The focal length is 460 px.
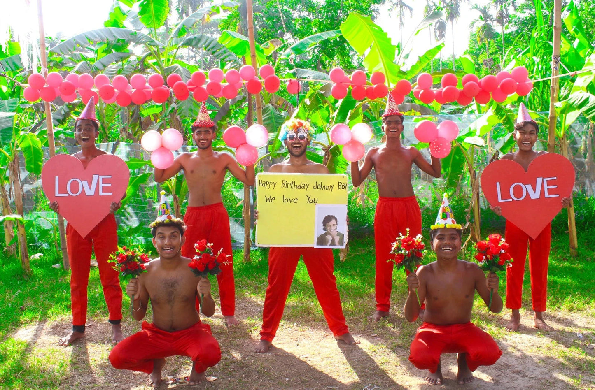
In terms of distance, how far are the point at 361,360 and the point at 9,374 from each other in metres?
2.82

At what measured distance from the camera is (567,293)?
206 inches

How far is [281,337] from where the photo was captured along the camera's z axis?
14.4 feet

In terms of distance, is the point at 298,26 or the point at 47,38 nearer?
the point at 47,38

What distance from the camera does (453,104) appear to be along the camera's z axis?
1251cm

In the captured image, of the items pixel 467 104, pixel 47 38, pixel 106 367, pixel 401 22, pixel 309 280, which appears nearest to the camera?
pixel 106 367

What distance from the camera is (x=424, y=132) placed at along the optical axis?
422 cm

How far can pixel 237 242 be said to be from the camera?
758cm

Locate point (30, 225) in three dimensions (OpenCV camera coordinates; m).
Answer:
(-3.91, 0.44, 6.73)

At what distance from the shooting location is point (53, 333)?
456 centimetres

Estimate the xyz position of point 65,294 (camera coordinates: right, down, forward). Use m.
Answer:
(-2.84, 1.22, 5.62)

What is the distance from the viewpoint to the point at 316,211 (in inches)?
157

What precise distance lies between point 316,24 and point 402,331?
14746 mm

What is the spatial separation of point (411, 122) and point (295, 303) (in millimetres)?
3743

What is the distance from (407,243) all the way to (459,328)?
2.49ft

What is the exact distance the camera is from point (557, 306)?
4.91 metres

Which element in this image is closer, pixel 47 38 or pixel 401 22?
pixel 47 38

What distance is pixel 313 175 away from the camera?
3.93 m

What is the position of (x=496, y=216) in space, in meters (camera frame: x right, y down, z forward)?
(3.44, 0.37, 7.95)

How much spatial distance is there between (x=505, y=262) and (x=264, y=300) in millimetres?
3016

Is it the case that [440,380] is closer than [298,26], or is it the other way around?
[440,380]

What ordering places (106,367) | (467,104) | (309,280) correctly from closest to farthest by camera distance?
(106,367) < (467,104) < (309,280)

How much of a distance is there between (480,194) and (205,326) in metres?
6.09
